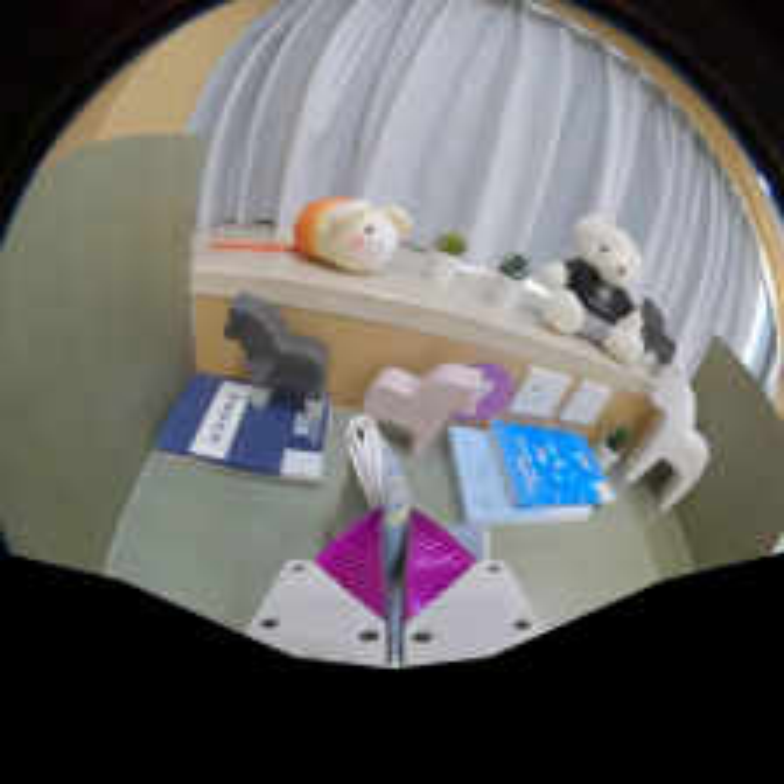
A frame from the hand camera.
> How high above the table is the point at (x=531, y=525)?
0.0cm
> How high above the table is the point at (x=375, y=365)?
9.3cm
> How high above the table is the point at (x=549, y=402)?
9.5cm
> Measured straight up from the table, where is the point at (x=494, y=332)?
18.6cm
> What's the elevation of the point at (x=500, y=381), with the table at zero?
11.2cm
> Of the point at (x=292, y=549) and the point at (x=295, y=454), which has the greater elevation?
the point at (x=295, y=454)
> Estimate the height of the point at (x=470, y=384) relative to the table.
14.6cm
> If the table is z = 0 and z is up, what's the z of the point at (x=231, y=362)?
5.2cm
